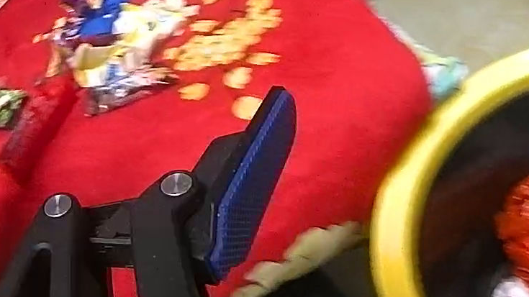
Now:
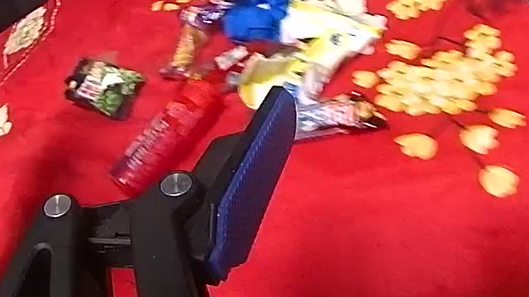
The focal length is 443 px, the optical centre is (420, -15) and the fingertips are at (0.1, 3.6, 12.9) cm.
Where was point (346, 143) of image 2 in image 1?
[149, 101]
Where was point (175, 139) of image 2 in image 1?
[39, 124]
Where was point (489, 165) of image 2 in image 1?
[241, 96]
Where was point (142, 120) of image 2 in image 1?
[25, 123]
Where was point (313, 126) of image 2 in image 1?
[124, 91]
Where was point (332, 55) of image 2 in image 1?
[146, 39]
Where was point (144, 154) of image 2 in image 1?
[17, 138]
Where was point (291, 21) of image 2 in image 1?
[122, 21]
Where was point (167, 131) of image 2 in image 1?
[33, 119]
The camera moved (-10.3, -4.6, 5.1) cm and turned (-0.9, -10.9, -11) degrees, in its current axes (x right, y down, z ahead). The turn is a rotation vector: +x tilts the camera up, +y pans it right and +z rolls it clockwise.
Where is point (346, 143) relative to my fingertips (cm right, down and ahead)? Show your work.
In image 1: (149, 101)
Lens distortion: too large to triangulate
Depth by eye ≈ 23.6 cm
Right of the camera ≈ -4.1 cm
Down from the camera ≈ 8.9 cm
Offset = (right, down, depth) - fingertips = (-4.1, 8.9, 23.6) - (0.1, 3.6, 12.9) = (-4.2, 5.3, 10.7) cm
Between the fingers? no
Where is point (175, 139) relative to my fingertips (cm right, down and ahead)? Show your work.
In image 1: (39, 124)
Lens distortion: large, but it mostly cancels out here
Without the rotation = (39, 124) rotated by (0.9, 10.9, 11) degrees = (152, 41)
Disparity in y = 41 - 139 = -98 px
Pixels from centre = 41 - (-15) = 56 px
Depth = (focal length · move down - pixels from centre · move ahead) / disparity = (443 · (-4.6) - 56 · 5.1) / (-98) = (-2037.8 - 285.6) / (-98) = -2323.4 / (-98) = 23.7 cm
Right of the camera ≈ -15.5 cm
Down from the camera ≈ 9.8 cm
Offset = (right, down, depth) - fingertips = (-15.5, 9.8, 23.7) - (0.1, 3.6, 12.9) = (-15.6, 6.2, 10.8) cm
Between the fingers? no
